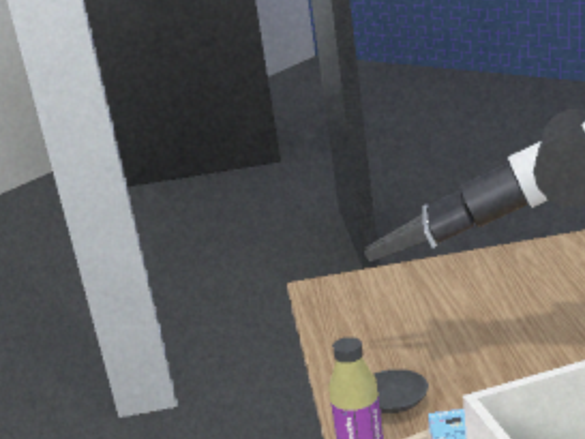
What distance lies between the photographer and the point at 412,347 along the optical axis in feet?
4.28

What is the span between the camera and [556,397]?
2.990 ft

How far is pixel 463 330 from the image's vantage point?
132.6 cm

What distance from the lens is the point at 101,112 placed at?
2088mm

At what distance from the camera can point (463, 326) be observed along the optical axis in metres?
1.34
